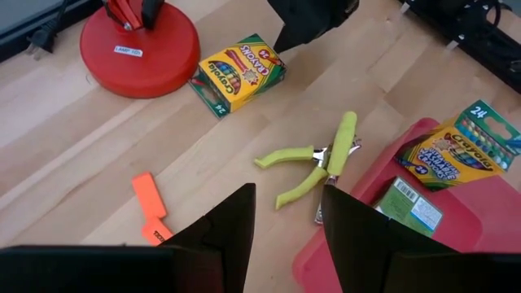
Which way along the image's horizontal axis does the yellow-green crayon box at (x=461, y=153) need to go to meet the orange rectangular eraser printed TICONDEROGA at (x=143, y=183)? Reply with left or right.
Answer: left
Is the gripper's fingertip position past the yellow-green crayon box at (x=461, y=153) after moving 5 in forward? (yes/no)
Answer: no
